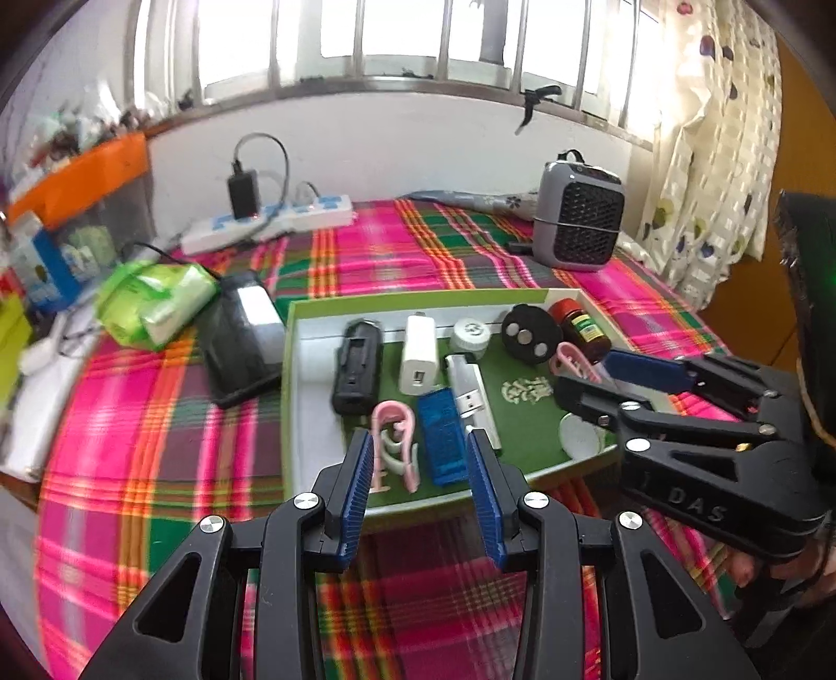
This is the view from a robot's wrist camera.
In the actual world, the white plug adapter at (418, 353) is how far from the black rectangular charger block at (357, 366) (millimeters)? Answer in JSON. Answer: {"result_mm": 38}
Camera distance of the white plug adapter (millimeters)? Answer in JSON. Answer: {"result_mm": 183}
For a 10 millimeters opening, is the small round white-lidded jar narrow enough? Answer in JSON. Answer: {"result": false}
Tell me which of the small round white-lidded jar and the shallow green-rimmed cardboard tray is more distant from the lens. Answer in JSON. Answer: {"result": "small round white-lidded jar"}
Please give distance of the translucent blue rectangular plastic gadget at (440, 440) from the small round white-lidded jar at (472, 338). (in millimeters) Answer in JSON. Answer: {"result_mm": 82}
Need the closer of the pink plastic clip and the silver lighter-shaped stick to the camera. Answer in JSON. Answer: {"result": "pink plastic clip"}
